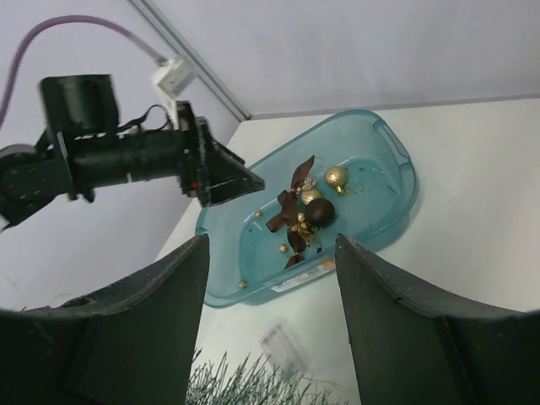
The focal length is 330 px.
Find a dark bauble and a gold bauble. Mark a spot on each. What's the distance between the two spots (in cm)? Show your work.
Dark bauble: pixel (319, 210), depth ≈ 50.9 cm
Gold bauble: pixel (308, 196), depth ≈ 54.9 cm
Offset in the image plane ≈ 2.6 cm
Depth offset = 54.9 - 50.9 = 4.0 cm
Straight-line distance = √(offset in the image plane² + depth offset²) = √(2.6² + 4.0²) = 4.8 cm
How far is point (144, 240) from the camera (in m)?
0.796
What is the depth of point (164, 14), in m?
0.710
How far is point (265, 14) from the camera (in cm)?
58.1
